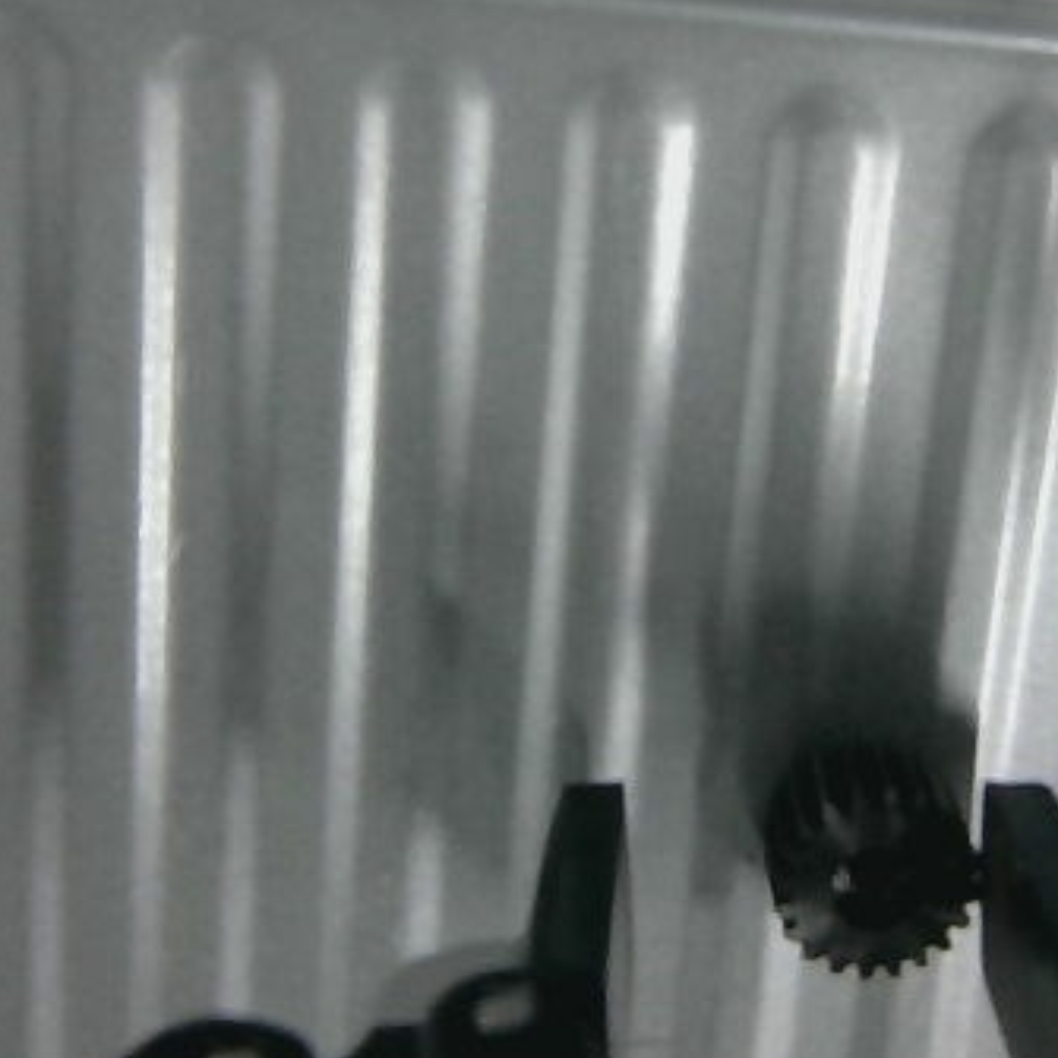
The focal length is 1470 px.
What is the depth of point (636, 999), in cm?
16.4
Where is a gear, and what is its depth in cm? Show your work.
Location: (866, 841)
Opposite edges: (841, 747), (897, 970)
Size in pixels = sqrt((897 - 841)^2 + (970 - 747)^2) = 230 px
Actual size ≈ 2.3 cm
Depth = focal length * actual size / size in pixels = 1470 * 2.3 / 230 = 14.7 cm
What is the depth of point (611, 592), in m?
0.155
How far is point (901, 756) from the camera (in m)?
0.157
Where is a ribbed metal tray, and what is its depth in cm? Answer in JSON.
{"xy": [412, 288], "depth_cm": 14.8}
